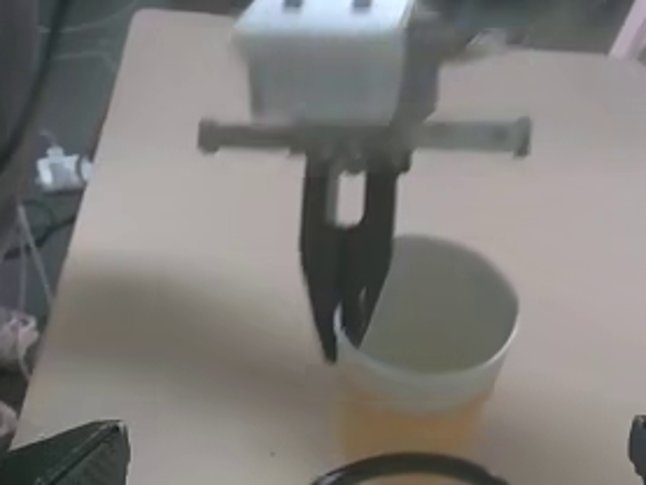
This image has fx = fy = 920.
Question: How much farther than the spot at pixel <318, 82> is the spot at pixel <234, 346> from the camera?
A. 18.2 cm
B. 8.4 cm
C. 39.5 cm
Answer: A. 18.2 cm

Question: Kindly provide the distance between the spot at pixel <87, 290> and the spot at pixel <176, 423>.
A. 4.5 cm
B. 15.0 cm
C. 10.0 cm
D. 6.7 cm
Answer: C. 10.0 cm

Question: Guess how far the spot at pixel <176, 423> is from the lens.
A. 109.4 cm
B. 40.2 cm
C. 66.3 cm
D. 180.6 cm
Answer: B. 40.2 cm

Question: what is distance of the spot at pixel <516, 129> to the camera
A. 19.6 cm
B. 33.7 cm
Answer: B. 33.7 cm

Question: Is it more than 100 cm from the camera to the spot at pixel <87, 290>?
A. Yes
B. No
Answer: B. No

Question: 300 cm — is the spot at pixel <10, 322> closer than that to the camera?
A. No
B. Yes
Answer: B. Yes

